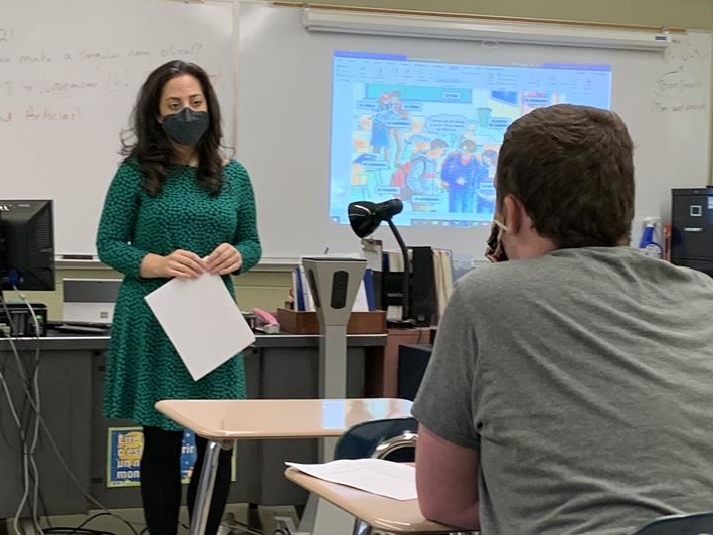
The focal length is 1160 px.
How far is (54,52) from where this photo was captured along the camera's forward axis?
16.7ft

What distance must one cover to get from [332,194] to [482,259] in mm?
853

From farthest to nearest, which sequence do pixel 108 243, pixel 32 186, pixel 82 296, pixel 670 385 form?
pixel 32 186 → pixel 82 296 → pixel 108 243 → pixel 670 385

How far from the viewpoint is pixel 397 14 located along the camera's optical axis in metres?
5.61

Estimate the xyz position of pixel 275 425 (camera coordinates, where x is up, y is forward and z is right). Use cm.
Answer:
(-31, 224, -16)

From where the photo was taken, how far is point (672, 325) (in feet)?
4.93

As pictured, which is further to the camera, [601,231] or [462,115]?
[462,115]

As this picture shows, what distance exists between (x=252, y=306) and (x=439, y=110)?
4.34 feet

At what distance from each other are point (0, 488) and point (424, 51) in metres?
2.92

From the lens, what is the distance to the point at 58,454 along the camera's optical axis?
4.04m

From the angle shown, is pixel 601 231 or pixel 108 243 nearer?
pixel 601 231

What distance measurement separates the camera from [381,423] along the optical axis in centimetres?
213

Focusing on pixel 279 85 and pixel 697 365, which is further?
pixel 279 85

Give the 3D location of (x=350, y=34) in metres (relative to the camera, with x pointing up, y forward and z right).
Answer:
(1.11, 5.54, -0.03)

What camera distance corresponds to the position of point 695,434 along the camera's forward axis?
143cm

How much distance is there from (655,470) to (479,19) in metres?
4.58

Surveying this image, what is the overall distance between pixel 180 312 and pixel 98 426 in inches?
41.2

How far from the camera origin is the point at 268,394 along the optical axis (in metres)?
4.32

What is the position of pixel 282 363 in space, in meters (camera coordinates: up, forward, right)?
(-0.36, 4.33, -0.28)

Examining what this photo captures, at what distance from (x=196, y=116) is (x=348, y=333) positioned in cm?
131

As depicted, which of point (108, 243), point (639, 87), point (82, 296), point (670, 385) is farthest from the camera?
point (639, 87)

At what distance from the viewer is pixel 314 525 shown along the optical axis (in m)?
4.00

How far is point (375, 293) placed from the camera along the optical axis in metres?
4.54
